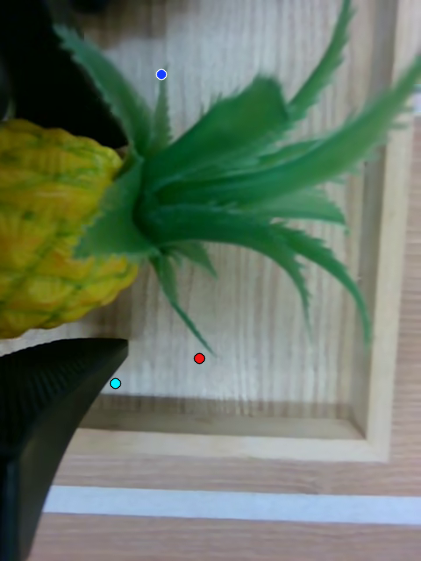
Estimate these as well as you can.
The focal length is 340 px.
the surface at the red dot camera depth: 12.8 cm
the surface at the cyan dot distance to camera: 13.0 cm
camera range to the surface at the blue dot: 12.2 cm
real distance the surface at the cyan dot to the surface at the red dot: 3.4 cm
